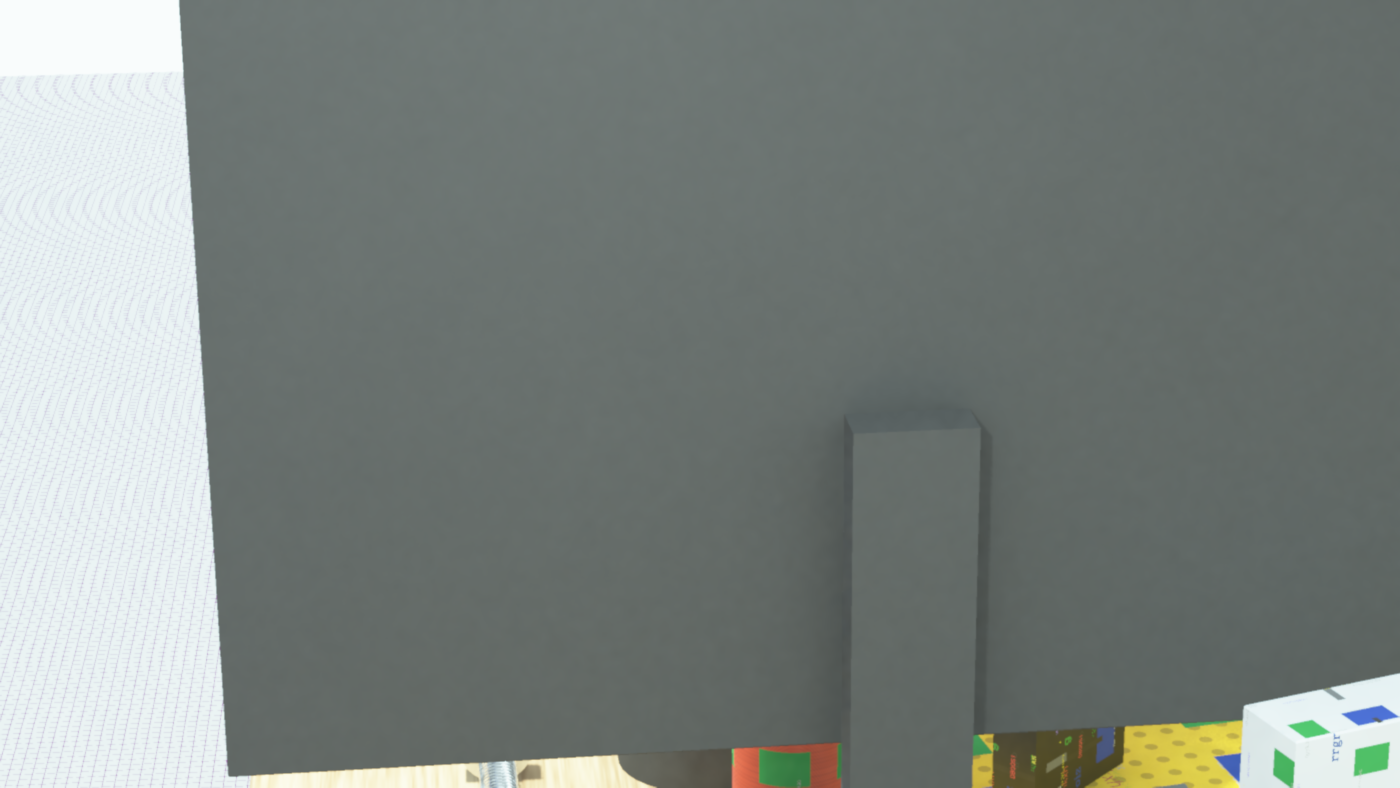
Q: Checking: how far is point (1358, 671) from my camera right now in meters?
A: That's 1.42 m.
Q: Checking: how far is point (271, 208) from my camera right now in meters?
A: That's 1.29 m.
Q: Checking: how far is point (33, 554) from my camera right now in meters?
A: That's 3.77 m.
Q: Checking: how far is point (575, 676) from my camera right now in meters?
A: That's 1.38 m.
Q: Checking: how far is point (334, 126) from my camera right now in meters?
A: That's 1.29 m.
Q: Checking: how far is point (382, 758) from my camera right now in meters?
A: That's 1.38 m.
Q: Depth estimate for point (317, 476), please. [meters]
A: Roughly 1.33 m from the viewpoint.
